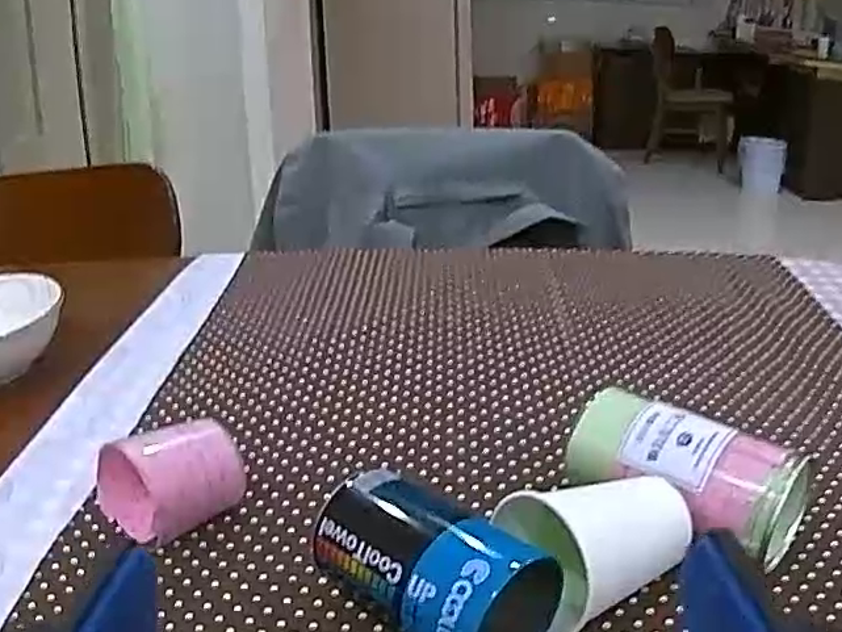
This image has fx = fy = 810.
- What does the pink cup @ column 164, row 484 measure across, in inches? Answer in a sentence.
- The breadth of the pink cup @ column 164, row 484 is about 2.4 in.
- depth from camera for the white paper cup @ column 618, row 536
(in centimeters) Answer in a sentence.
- The depth of the white paper cup @ column 618, row 536 is 35.9 cm.
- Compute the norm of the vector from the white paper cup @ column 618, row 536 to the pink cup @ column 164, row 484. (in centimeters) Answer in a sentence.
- The direct distance between the white paper cup @ column 618, row 536 and the pink cup @ column 164, row 484 works out to 24.0 cm.
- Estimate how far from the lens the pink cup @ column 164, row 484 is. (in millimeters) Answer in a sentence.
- From the lens, the pink cup @ column 164, row 484 is about 422 mm away.
